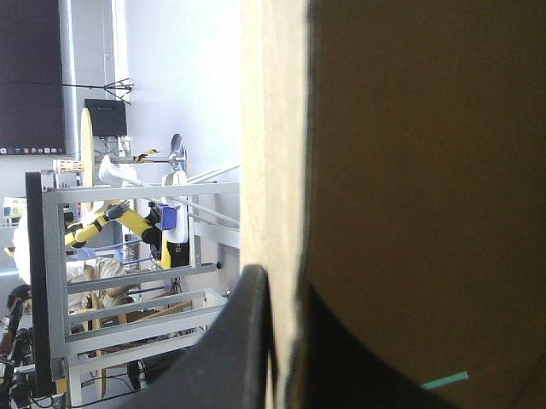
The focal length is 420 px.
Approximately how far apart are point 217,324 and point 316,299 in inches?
0.89

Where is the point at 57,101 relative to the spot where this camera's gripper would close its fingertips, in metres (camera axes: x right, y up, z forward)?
(-1.953, 0.786, 3.800)

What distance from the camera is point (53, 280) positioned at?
1.018m

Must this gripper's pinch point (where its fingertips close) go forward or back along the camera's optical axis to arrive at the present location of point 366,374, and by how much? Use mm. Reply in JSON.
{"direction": "back", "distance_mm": 54}

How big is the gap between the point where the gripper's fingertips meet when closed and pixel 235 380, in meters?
0.055

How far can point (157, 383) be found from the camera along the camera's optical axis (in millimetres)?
65

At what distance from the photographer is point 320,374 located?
2.61 inches

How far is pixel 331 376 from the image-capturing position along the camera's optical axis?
66 mm

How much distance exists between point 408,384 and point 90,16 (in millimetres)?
4661

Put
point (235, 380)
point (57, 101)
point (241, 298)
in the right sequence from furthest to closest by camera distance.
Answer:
point (57, 101), point (241, 298), point (235, 380)

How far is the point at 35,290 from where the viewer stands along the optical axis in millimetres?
990

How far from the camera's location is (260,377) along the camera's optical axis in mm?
70

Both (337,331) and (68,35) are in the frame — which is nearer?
(337,331)

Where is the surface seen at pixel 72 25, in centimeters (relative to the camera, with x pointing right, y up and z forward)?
(-184.5, 149.0, 399.9)

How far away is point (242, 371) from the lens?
0.068 meters

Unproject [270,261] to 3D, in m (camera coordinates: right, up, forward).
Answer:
(0.000, -0.021, 0.116)

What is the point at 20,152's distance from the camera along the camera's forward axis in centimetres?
377.7

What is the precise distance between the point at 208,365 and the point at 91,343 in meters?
1.229

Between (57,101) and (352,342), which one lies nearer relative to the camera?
(352,342)

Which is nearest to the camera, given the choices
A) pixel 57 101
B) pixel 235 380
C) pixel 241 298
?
pixel 235 380

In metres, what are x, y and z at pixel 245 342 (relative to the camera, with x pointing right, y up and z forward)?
(-0.004, -0.029, 0.078)

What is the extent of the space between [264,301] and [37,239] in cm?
106.5

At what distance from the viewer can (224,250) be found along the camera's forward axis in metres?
2.283

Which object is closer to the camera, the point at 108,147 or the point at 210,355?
the point at 210,355

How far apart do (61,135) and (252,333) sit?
4.321 meters

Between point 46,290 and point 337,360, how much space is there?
109.6cm
